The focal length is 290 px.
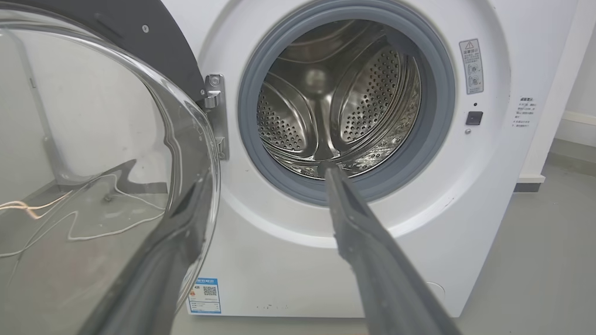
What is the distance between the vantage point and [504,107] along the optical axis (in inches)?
18.20

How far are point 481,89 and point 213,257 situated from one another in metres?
0.549

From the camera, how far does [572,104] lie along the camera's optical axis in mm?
1414

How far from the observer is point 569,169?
4.692 ft

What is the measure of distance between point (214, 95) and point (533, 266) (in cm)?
99.4

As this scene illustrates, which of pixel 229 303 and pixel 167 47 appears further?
pixel 229 303

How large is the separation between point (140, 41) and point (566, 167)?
1884mm

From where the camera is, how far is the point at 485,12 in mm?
402

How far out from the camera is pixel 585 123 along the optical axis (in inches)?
57.58

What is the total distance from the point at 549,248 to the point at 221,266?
1011 mm

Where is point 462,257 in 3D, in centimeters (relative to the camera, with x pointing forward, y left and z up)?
(58.4, -32.0, -17.7)

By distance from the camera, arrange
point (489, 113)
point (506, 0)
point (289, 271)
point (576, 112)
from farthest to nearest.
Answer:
point (576, 112) → point (289, 271) → point (489, 113) → point (506, 0)

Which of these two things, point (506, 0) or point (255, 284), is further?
point (255, 284)

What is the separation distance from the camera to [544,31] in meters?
0.407

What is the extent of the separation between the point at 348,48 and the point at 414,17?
14.69 inches

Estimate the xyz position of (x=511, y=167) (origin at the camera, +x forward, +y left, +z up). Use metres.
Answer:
(0.497, -0.353, 0.000)

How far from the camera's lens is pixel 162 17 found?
0.296 metres

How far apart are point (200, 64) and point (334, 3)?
0.690 ft

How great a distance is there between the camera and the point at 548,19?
40.0 cm

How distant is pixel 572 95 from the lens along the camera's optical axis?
1.379m

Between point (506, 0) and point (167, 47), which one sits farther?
point (506, 0)

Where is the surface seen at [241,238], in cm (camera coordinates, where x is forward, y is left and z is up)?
(54.0, 10.7, -13.3)

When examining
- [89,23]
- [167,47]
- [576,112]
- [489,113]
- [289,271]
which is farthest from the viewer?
[576,112]
